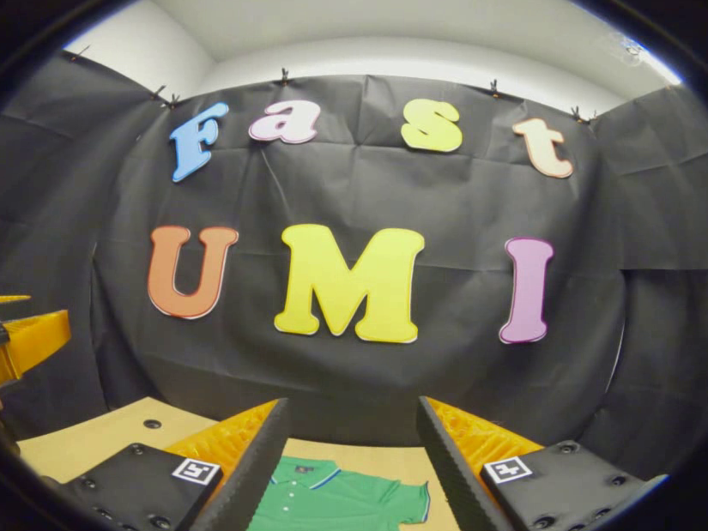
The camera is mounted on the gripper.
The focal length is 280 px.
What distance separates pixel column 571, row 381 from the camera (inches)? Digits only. 22.0
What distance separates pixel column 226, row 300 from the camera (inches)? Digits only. 26.2
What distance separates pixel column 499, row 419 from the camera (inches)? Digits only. 23.0
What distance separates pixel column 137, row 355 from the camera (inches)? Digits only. 25.0
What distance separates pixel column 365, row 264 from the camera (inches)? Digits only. 26.5
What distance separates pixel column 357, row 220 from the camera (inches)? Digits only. 27.5
